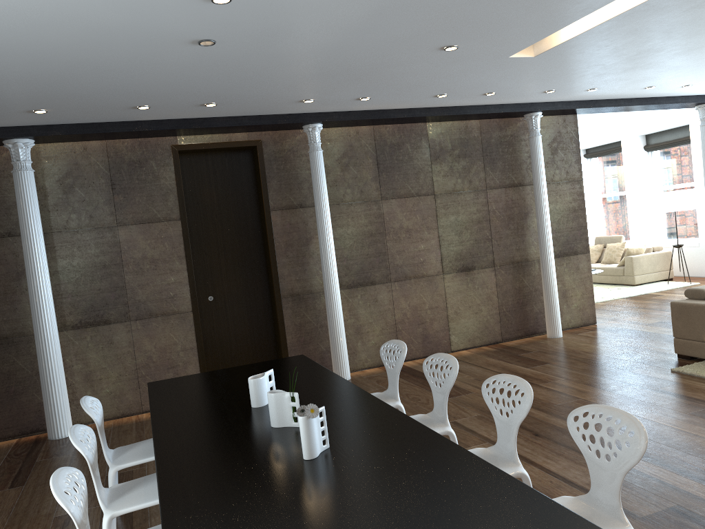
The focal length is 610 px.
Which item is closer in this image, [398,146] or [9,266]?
[9,266]

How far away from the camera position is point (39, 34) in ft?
11.5

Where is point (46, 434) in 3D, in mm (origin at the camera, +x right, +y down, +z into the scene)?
(-3064, 1706, 6113)

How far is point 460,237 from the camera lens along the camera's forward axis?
7748 mm

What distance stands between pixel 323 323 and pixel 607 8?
14.1 ft

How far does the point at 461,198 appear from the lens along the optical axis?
7746 mm

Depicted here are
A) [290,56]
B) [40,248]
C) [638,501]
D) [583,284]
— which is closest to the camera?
[638,501]

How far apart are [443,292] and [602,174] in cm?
873

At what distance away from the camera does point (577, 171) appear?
8340mm

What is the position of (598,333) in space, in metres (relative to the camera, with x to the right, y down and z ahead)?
(3.17, 0.89, 7.86)

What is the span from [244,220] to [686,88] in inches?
231

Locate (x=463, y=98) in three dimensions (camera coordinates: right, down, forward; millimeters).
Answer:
(1238, -1851, 6797)

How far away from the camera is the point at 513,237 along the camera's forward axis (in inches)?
315

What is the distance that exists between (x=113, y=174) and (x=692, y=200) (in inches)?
382

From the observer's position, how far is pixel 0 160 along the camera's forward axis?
6015mm

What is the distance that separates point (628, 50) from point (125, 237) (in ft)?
17.1

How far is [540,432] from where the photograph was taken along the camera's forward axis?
4.60 metres

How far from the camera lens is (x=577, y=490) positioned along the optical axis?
361 centimetres

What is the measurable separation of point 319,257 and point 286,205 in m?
0.71

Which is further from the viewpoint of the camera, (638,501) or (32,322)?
(32,322)

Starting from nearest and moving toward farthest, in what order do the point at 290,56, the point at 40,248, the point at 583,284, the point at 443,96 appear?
the point at 290,56, the point at 40,248, the point at 443,96, the point at 583,284

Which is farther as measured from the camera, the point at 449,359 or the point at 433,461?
the point at 449,359

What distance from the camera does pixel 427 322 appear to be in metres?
7.61
